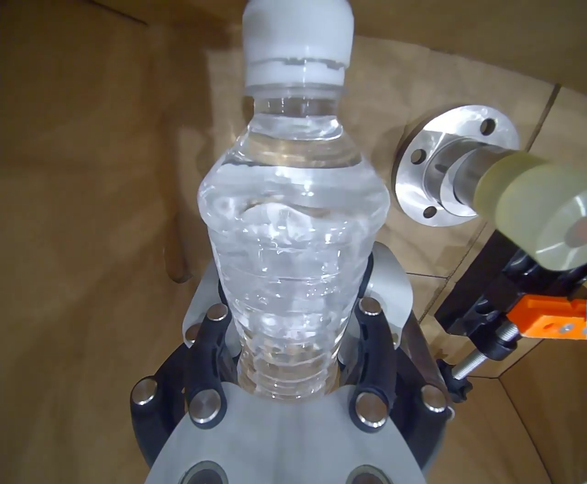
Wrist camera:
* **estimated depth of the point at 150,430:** 2.6 inches
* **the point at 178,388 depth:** 2.9 inches
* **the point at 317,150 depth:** 2.5 inches
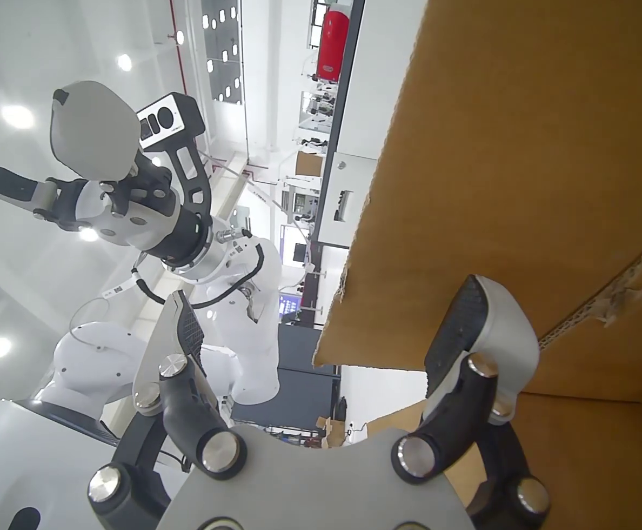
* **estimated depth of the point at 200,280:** 11.8 inches
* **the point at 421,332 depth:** 5.9 inches
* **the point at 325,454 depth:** 2.6 inches
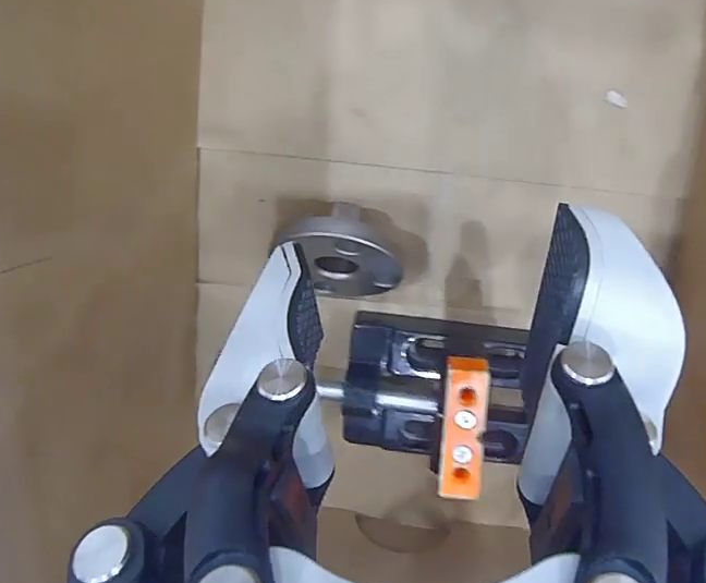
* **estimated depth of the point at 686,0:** 7.4 inches
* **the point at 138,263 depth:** 8.3 inches
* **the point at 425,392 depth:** 9.0 inches
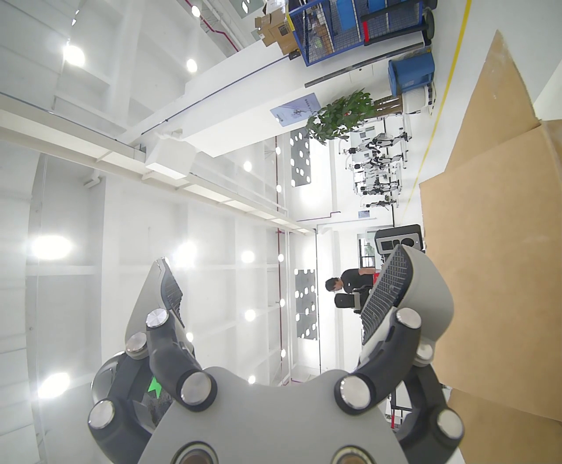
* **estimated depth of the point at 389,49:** 105.2 inches
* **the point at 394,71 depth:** 109.7 inches
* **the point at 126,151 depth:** 189.1 inches
